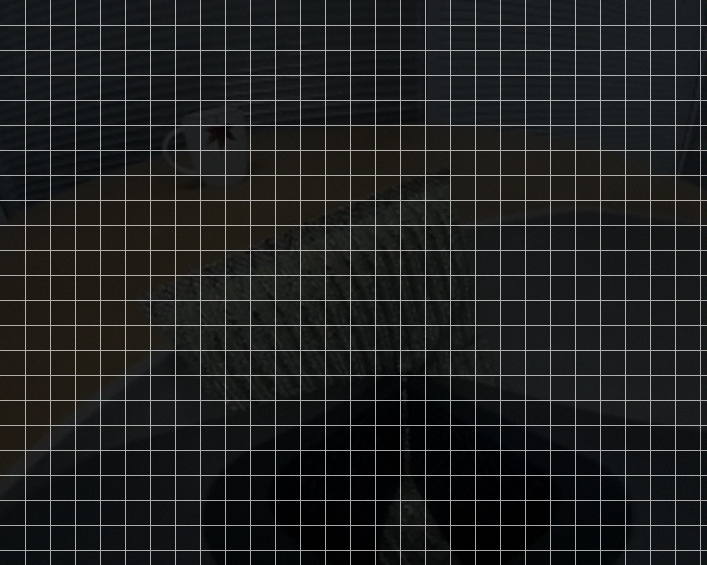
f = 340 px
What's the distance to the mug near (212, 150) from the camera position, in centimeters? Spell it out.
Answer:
forty centimetres
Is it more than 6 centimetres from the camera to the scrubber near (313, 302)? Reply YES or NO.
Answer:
YES
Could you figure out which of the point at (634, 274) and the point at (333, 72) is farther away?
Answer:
the point at (333, 72)
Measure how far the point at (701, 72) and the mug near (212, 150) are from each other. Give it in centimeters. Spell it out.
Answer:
one hundred sixty-six centimetres
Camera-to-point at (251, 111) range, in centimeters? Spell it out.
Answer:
sixty-nine centimetres
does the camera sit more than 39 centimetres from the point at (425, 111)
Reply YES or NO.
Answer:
YES
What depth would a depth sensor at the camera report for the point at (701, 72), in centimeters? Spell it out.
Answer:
seventy-seven centimetres
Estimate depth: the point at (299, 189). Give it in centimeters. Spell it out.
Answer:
forty-one centimetres
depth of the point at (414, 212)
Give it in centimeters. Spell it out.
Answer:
twelve centimetres
